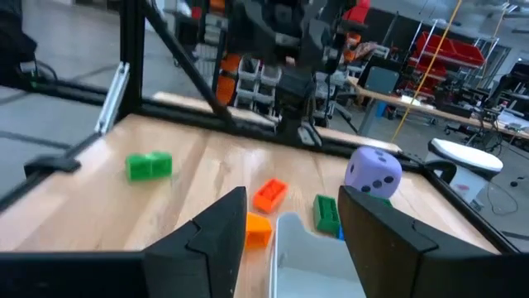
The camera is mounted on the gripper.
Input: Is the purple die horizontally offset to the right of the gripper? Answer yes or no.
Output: yes
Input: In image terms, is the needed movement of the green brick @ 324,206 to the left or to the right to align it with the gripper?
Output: left
